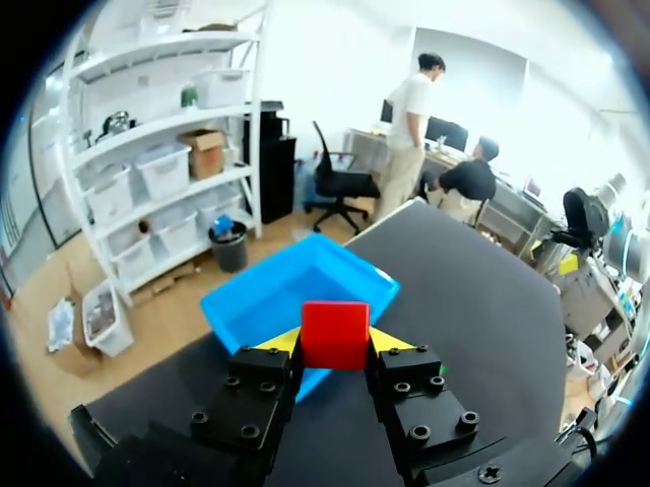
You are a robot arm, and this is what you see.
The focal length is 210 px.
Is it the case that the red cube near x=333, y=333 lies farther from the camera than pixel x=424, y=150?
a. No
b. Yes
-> a
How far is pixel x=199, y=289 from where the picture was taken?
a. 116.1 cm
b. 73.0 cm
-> a
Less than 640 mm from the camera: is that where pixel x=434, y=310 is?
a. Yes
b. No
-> a
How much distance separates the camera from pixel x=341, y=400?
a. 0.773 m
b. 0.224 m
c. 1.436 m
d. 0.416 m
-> b
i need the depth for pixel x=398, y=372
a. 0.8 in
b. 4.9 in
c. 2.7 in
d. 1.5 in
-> c
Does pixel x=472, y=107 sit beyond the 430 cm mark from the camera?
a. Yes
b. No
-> b
